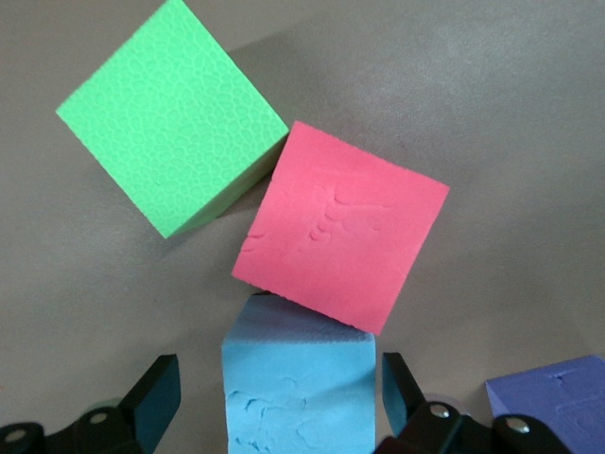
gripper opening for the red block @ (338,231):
58 millimetres.
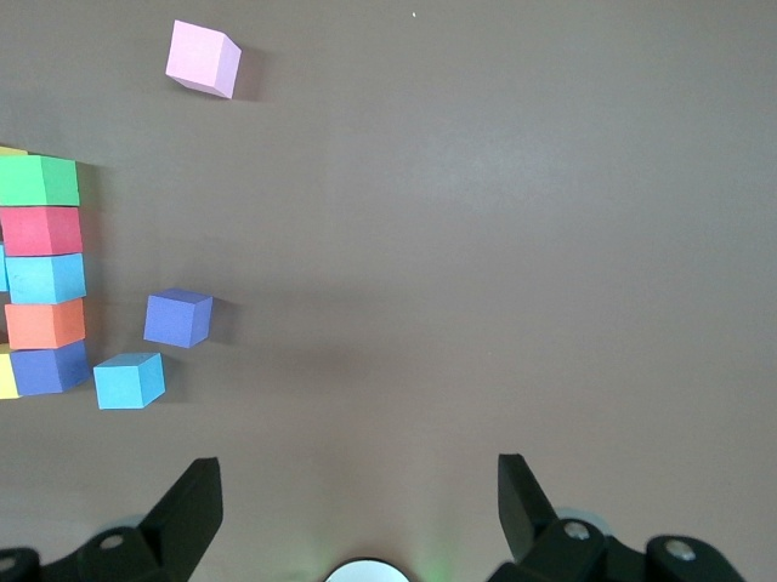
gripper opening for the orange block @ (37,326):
58 millimetres.
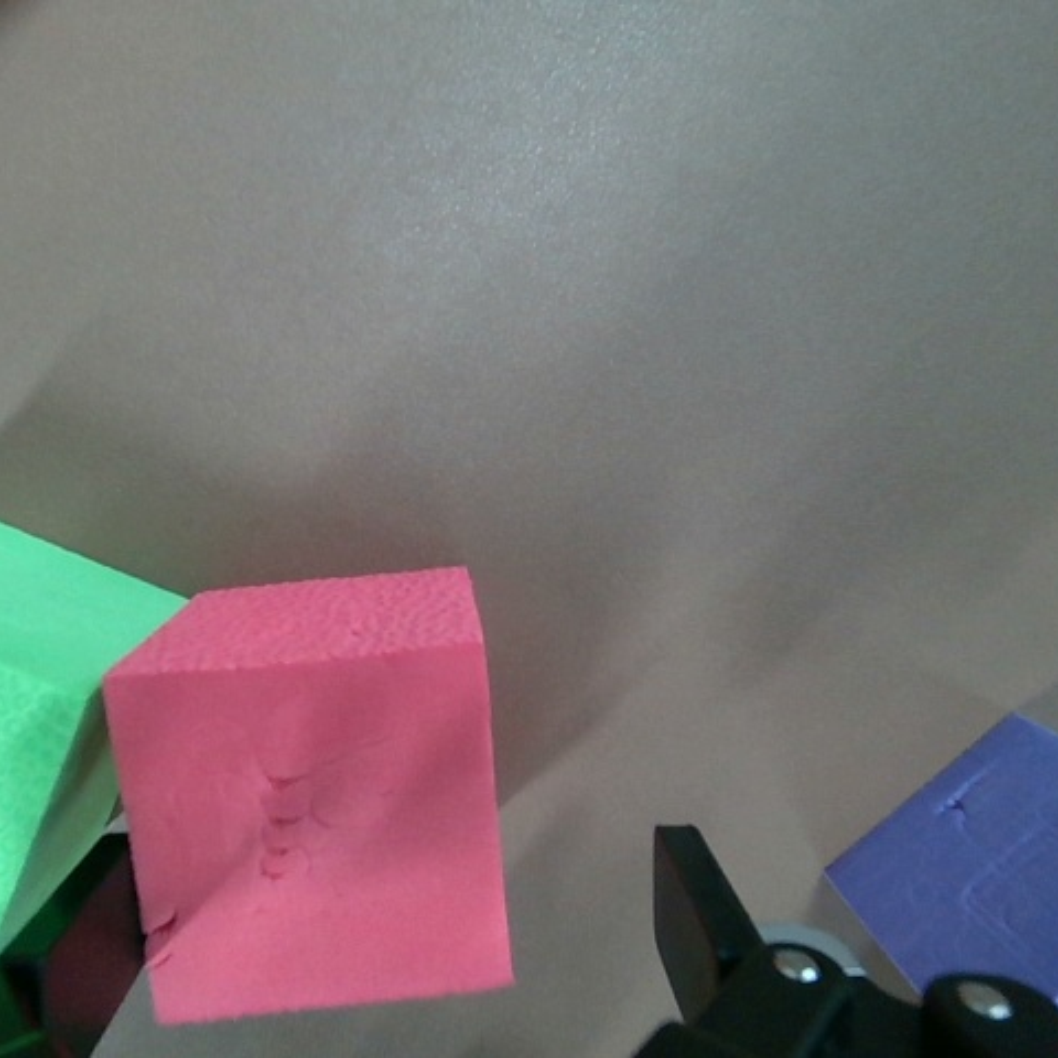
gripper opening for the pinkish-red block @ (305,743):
59 millimetres.
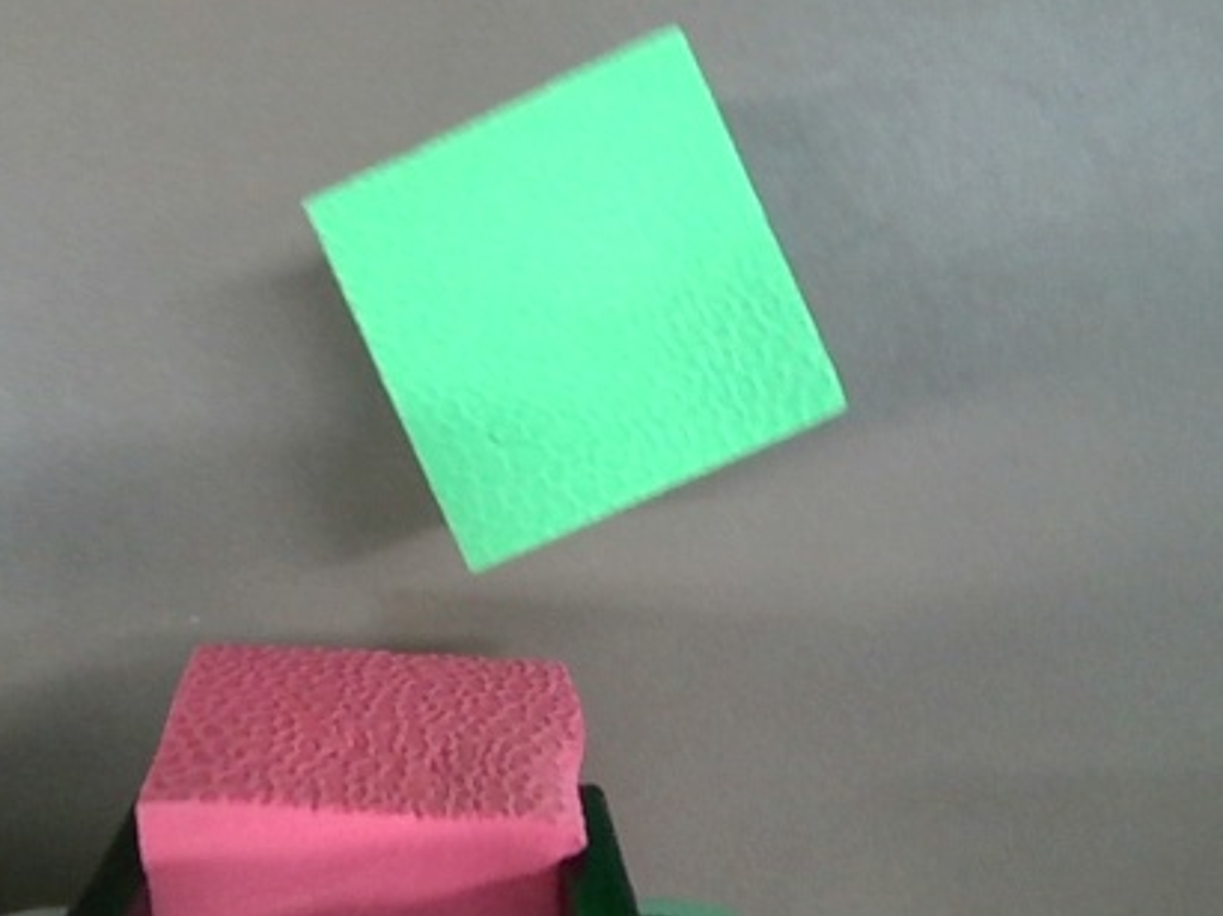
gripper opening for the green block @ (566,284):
59 millimetres.
